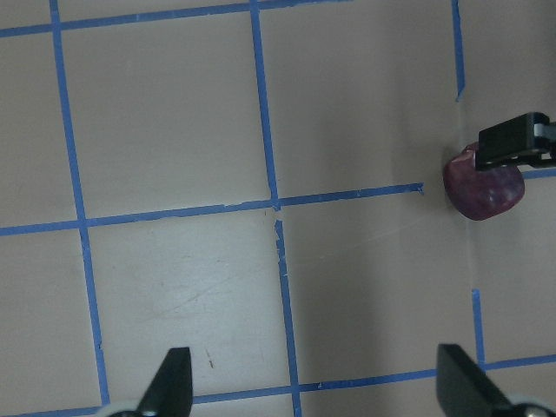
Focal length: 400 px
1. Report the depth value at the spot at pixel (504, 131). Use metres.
0.334 m
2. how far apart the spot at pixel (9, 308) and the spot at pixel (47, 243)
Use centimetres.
9.6 cm
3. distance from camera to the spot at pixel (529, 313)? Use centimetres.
51.2 cm
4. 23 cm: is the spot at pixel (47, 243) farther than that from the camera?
Yes
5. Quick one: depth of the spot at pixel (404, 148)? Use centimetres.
49.6 cm
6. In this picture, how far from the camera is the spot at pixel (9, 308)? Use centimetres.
50.0 cm
